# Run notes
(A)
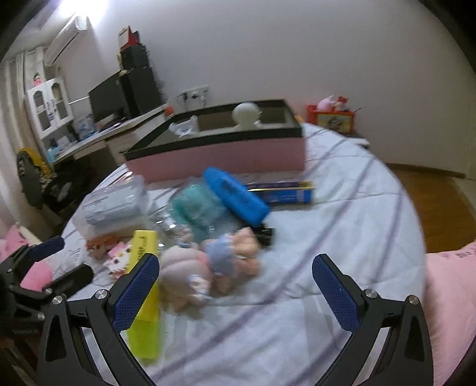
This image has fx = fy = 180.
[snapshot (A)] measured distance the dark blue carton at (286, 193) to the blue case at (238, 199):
1.9 inches
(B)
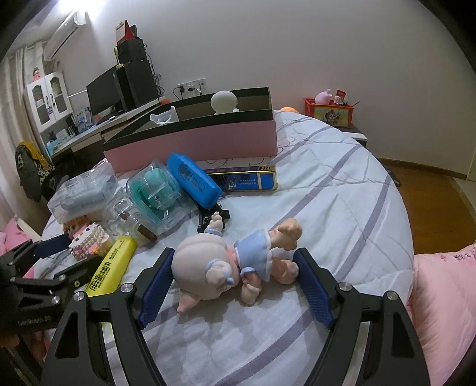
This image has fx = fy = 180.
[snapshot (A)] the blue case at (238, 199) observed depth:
6.5 inches
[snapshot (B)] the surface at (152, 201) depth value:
5.5 inches
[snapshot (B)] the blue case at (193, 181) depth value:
6.1 inches
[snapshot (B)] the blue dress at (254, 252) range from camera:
3.5 inches
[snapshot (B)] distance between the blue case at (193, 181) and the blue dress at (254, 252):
3.6 inches
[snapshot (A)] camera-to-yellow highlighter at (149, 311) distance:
4.0 inches
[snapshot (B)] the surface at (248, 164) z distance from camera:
8.3 inches
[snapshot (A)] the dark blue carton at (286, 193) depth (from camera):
6.9 inches
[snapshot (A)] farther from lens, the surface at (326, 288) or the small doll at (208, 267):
The small doll at (208, 267)
